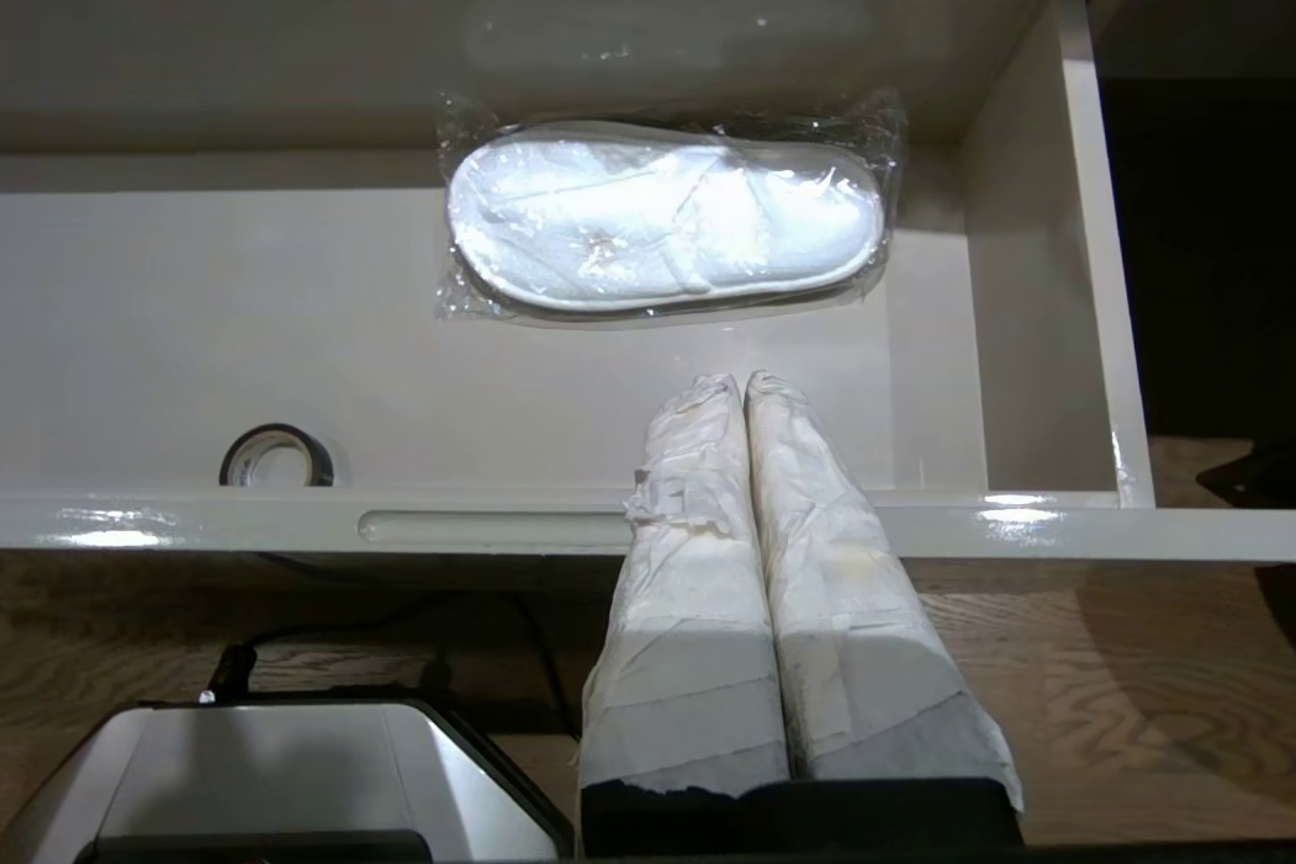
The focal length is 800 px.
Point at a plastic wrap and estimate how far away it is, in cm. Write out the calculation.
Location: (650, 217)
Endpoints: (448, 212), (894, 206)
Span in pixels = √((894 − 448)² + (212 − 206)²) = 446 px
True span ≈ 28.3 cm
Depth = focal length × true span ÷ span in pixels = 800 × 28.3 ÷ 446 = 50.8 cm
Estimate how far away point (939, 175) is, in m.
0.54
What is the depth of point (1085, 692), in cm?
83.3
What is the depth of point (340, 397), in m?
0.51
